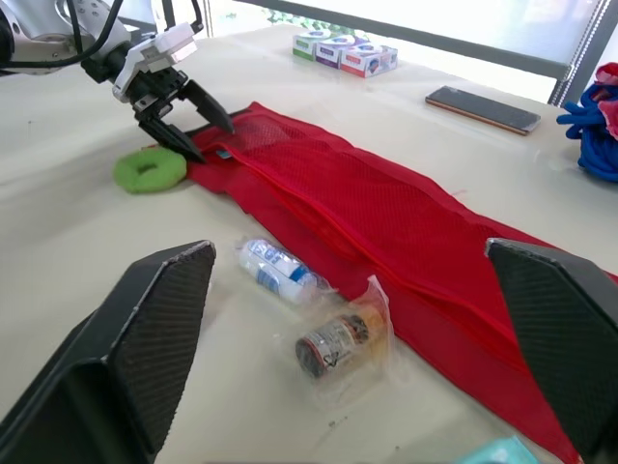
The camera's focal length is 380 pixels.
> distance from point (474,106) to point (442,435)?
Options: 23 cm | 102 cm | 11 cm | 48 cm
48 cm
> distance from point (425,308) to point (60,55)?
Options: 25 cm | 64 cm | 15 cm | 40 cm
40 cm
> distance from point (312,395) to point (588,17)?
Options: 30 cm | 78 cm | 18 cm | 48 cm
78 cm
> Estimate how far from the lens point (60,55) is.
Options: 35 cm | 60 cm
35 cm
